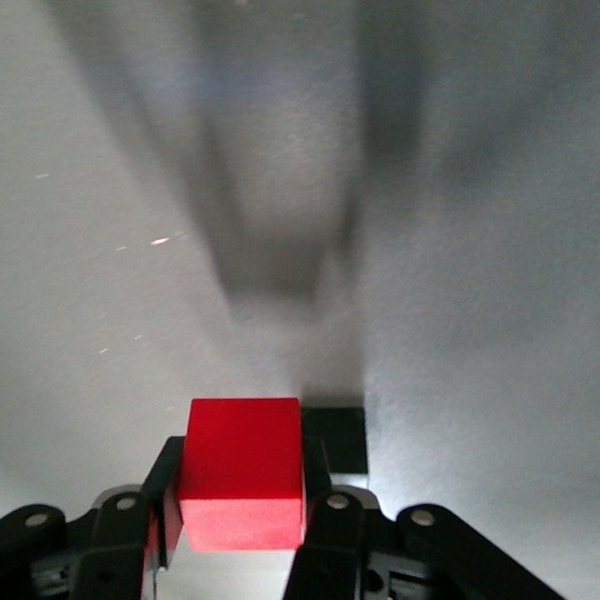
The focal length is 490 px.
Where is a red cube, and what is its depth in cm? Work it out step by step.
Pixel: (241, 473)
Edge pixels: (241, 398), (241, 550)
Apparent size = 550 - 398 = 152 px
Real size ≈ 4.6 cm
Distance from the camera = focal length * real size / apparent size = 490 * 4.6 / 152 = 14.8 cm
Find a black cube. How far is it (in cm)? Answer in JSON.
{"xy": [338, 434], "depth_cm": 23.0}
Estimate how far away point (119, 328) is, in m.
0.203
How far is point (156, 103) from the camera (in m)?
0.128
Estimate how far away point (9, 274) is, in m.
0.181
